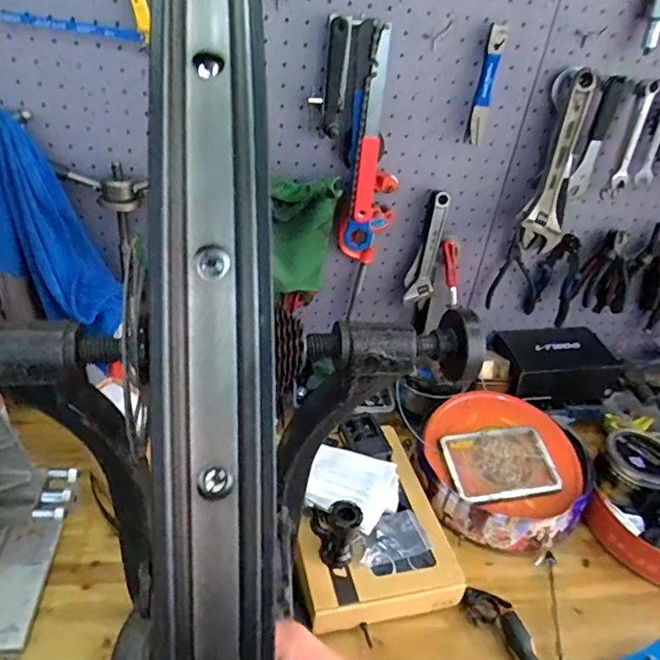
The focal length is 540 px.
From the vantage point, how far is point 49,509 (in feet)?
2.356

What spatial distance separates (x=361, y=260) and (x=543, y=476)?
50.0 centimetres

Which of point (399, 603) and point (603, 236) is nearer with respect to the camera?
point (399, 603)

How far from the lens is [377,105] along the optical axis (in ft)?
2.725

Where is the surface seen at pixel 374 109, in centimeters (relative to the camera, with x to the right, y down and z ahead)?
(6.9, -34.0, 83.2)

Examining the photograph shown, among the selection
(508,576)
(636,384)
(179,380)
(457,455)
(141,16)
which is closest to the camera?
(179,380)

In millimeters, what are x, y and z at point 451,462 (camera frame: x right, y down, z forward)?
(208, 226, 921)

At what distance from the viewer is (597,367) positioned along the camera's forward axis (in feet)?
3.691

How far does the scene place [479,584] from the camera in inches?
32.50

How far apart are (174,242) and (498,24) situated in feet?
2.790

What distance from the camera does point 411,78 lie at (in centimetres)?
85.1

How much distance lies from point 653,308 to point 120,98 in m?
1.128

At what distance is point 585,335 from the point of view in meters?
1.174

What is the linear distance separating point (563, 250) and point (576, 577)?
57.7 centimetres

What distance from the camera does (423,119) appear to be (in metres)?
0.891

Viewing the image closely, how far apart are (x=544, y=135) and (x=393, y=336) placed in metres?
0.676

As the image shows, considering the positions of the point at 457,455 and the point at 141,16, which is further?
the point at 457,455

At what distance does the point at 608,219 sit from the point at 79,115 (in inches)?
36.57

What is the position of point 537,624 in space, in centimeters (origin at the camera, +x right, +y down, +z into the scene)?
(30.6, 43.4, 79.5)

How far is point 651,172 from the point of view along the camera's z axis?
956 mm

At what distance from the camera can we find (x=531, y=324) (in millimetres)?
1166

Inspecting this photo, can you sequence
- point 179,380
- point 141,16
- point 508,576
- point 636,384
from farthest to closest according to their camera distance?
1. point 636,384
2. point 508,576
3. point 141,16
4. point 179,380

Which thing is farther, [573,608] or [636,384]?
[636,384]
